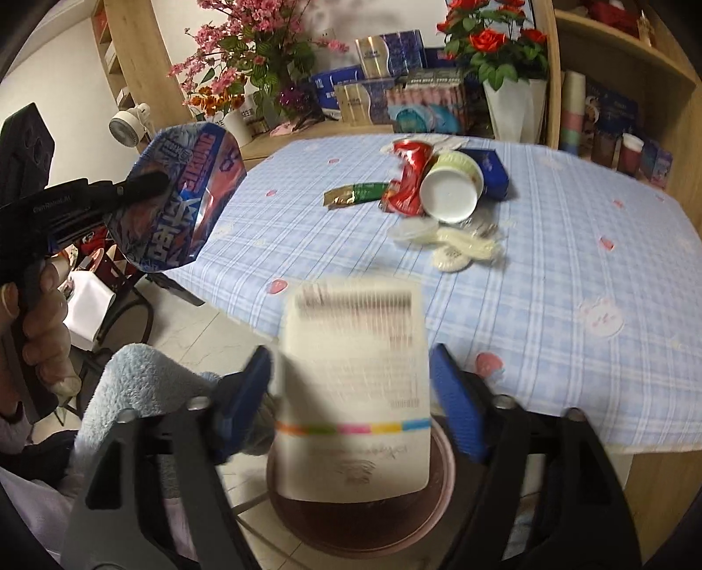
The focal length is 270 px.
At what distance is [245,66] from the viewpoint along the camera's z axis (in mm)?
745

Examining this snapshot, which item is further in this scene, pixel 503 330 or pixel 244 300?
pixel 244 300

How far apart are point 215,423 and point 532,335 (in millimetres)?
256

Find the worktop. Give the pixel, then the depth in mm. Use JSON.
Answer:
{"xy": [548, 272], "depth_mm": 249}

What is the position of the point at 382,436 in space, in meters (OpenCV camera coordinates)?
(0.012, 0.063, 0.097)

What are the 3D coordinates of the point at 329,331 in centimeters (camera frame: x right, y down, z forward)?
(-1.0, 2.2, 11.5)

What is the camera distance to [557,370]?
7.07 inches

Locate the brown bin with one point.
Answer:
(359, 521)

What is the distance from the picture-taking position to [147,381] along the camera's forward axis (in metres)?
0.27

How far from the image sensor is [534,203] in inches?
13.13

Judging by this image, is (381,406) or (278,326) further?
(278,326)

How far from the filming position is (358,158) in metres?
0.56

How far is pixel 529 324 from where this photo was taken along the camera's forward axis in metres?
0.22

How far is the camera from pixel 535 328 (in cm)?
21.4

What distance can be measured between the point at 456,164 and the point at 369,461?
311 mm

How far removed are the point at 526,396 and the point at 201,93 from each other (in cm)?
153.1

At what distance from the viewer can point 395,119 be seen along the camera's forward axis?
63.1 centimetres

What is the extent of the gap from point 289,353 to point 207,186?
0.14 m

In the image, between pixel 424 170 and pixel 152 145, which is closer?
pixel 152 145
